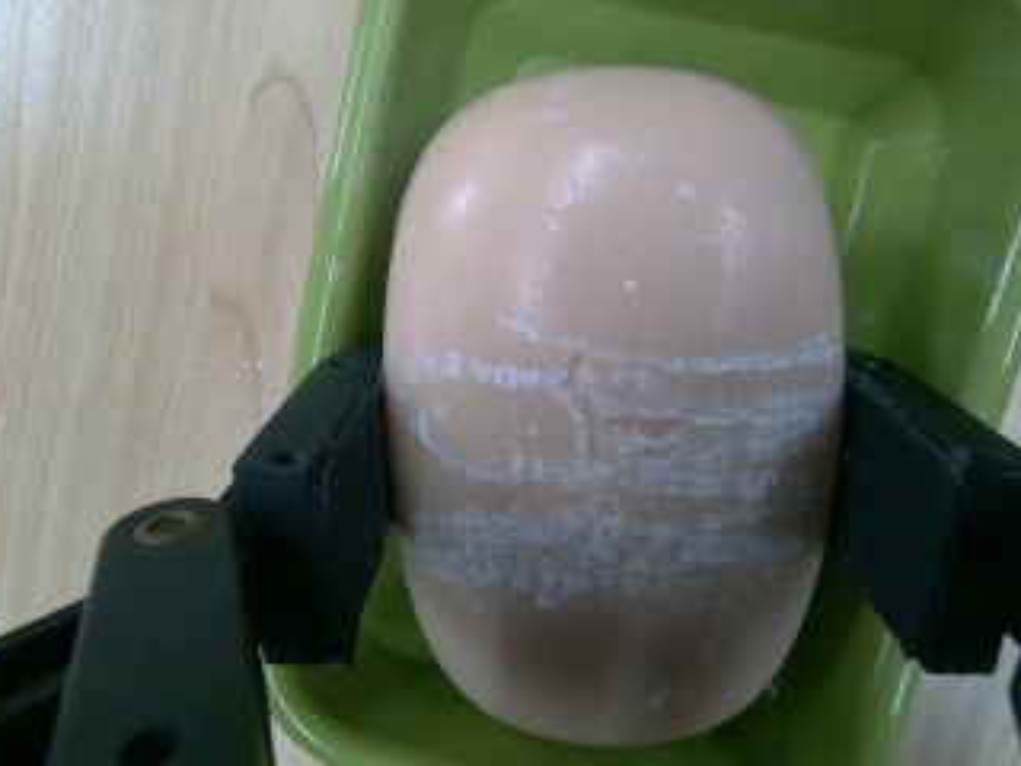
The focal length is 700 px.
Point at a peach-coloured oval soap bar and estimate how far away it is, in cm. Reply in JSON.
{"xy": [617, 336], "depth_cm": 6.6}
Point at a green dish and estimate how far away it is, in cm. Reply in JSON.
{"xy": [936, 94], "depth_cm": 9.7}
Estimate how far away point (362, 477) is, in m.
0.07
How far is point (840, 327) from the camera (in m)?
0.07
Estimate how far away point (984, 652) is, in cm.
6.5
